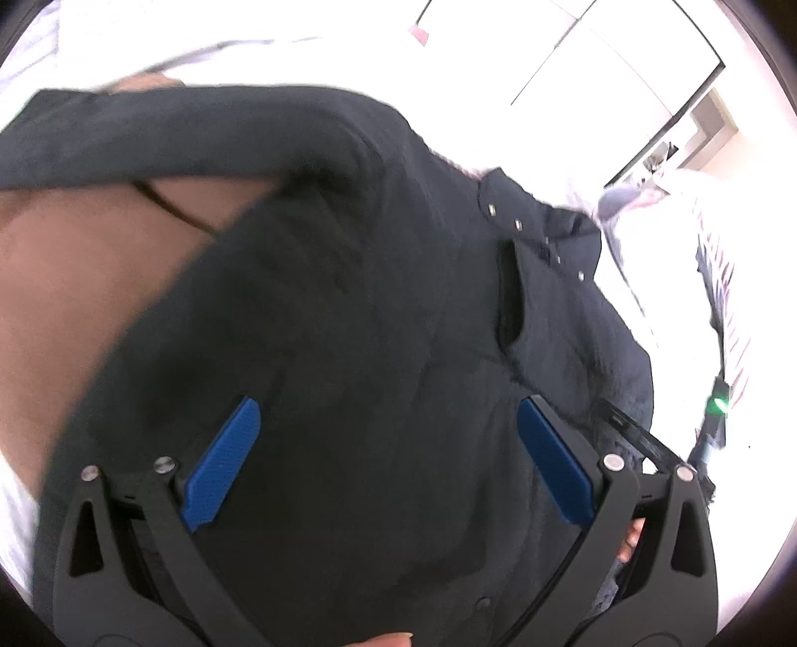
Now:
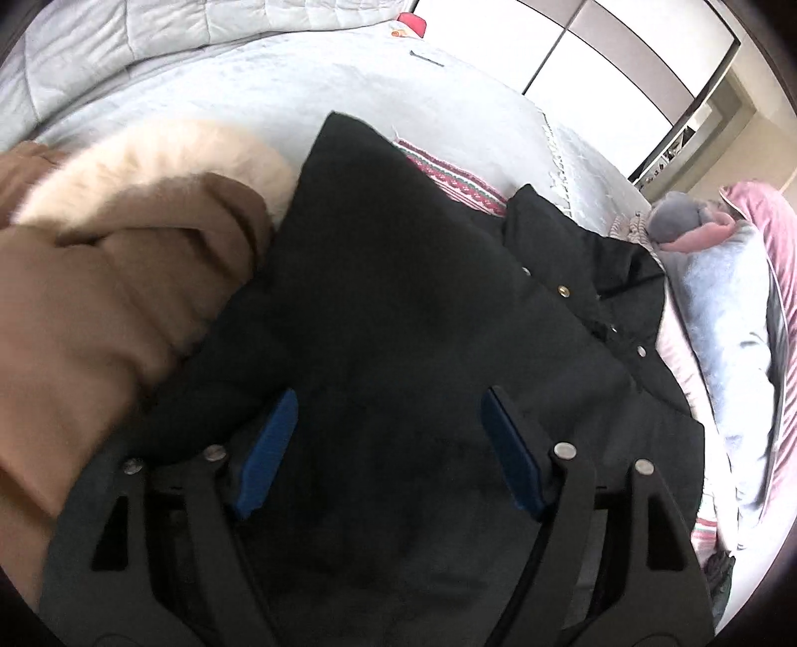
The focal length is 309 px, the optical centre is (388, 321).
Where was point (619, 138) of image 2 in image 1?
[593, 152]
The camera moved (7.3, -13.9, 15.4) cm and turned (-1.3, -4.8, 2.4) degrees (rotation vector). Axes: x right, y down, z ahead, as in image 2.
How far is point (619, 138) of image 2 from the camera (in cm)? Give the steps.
Same point in image 1: (593, 152)
Lens distortion: too large to triangulate
Depth by eye ≈ 122.9 cm
